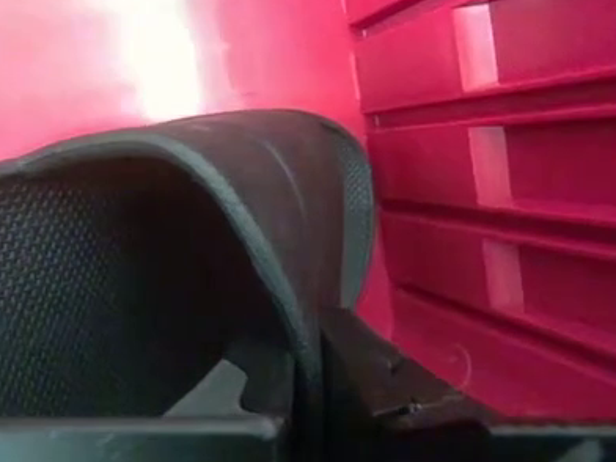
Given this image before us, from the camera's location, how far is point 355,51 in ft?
0.614

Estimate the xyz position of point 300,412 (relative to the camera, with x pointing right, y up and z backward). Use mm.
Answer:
(-1, -28, -78)

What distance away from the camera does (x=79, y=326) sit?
11.3cm

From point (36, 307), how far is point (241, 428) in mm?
90

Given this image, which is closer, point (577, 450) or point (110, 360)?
point (577, 450)

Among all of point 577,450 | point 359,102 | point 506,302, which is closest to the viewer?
point 577,450

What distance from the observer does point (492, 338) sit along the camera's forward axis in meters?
0.156

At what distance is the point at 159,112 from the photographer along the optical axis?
0.548 feet

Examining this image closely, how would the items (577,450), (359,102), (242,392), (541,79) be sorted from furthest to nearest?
1. (359,102)
2. (541,79)
3. (242,392)
4. (577,450)

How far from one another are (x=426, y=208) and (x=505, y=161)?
0.035 meters

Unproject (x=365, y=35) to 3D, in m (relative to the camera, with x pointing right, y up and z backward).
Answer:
(0.020, 0.069, -0.182)

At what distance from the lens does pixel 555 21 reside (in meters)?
0.119

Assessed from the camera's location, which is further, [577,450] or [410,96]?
[410,96]

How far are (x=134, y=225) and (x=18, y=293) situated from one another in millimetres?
29

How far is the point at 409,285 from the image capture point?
189mm

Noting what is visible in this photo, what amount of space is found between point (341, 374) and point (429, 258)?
10.8 cm

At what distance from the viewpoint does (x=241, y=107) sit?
178 millimetres

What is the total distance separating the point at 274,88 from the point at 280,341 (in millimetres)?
125

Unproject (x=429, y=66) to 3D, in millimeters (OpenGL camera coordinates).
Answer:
(35, 48, -154)

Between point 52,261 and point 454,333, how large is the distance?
12.4 centimetres

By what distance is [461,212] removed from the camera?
158 mm

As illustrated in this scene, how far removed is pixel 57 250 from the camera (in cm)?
10.6

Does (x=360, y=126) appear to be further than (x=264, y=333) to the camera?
Yes
